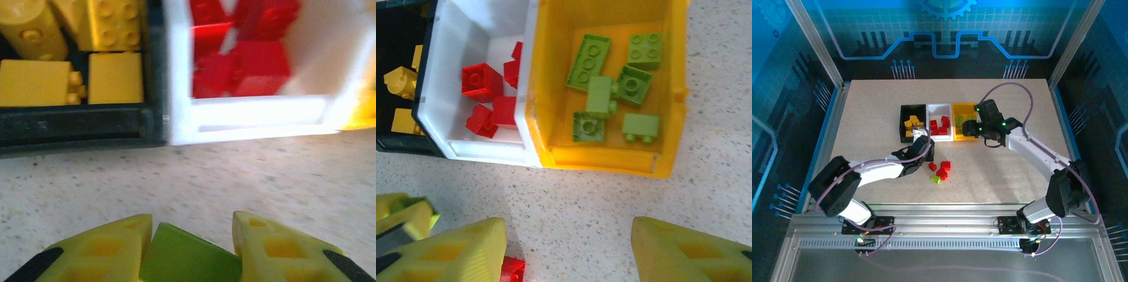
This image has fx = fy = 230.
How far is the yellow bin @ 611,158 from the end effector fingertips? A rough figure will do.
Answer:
12cm
